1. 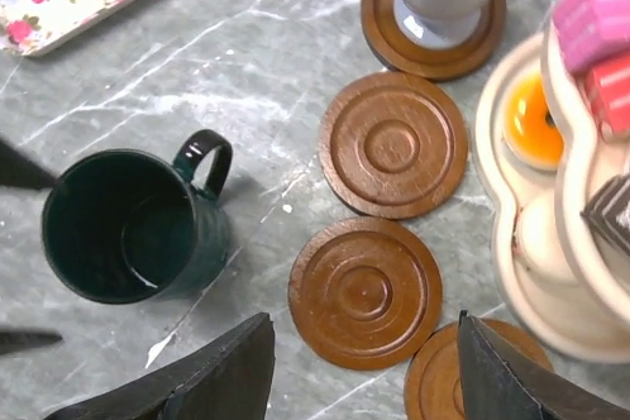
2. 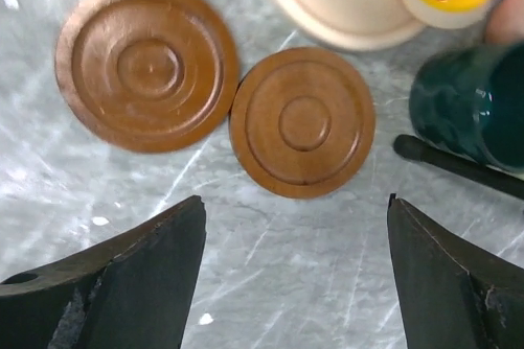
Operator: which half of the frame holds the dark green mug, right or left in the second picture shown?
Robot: right
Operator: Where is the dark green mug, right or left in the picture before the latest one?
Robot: left
